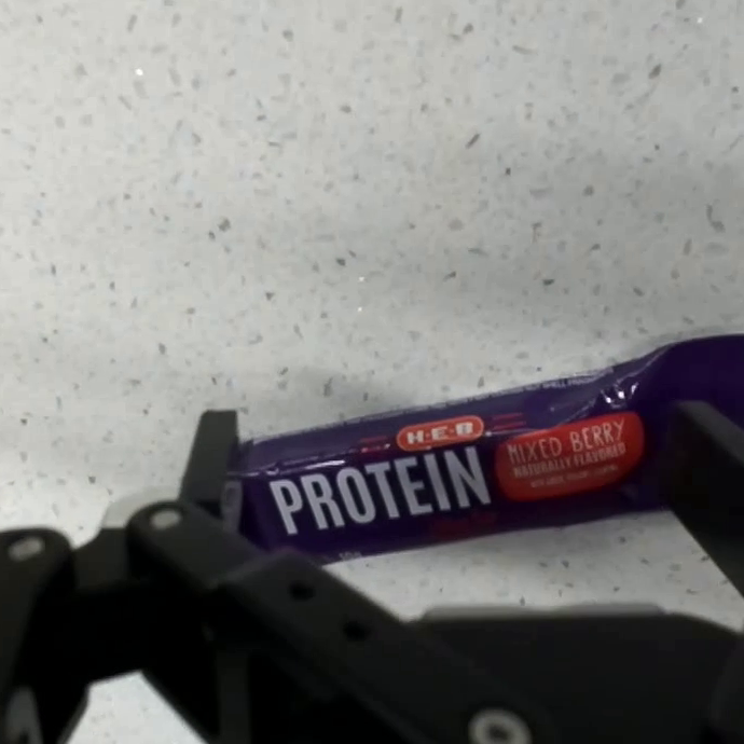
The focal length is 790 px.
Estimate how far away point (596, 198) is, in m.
0.182
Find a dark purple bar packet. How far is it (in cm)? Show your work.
Location: (527, 456)
Edge pixels: (485, 396), (516, 527)
Span in pixels = √((516 - 485)² + (527 - 396)²) = 135 px
Actual span ≈ 3.5 cm
Distance from the camera = focal length × actual span / span in pixels = 790 × 3.5 / 135 = 20.5 cm
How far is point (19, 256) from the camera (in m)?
0.216
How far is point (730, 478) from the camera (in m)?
0.134
